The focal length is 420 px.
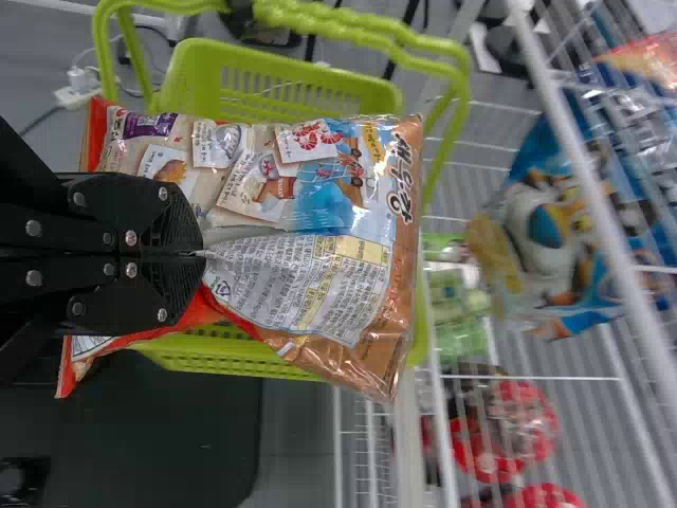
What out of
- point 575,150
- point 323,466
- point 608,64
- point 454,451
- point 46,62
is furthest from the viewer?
point 46,62

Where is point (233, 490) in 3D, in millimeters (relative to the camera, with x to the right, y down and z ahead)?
(-173, 378, 652)

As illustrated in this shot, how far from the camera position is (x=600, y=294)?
15.97 inches

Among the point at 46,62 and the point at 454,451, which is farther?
the point at 46,62

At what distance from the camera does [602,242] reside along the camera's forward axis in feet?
0.818

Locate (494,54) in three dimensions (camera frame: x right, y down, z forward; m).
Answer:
(0.750, -0.980, 2.052)

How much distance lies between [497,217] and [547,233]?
7.4cm

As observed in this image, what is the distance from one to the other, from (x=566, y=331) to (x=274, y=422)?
2.515ft

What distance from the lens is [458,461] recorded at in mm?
614

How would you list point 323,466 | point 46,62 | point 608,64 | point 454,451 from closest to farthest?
point 608,64 < point 454,451 < point 323,466 < point 46,62

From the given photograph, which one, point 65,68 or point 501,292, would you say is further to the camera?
point 65,68

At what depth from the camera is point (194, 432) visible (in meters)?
0.678

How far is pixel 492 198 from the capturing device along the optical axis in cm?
55.1

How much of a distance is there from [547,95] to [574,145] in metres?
0.052

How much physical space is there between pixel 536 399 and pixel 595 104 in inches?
14.34

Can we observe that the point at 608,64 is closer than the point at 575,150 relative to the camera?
No

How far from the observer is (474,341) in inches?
29.46

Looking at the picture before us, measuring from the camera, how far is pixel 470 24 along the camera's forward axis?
464 millimetres

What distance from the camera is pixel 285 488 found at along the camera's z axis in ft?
3.167

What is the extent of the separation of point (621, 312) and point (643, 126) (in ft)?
0.599

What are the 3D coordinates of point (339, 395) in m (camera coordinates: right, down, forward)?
(-0.011, 0.362, 1.046)

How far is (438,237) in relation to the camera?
86.1 centimetres

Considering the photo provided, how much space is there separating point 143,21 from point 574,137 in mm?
1833
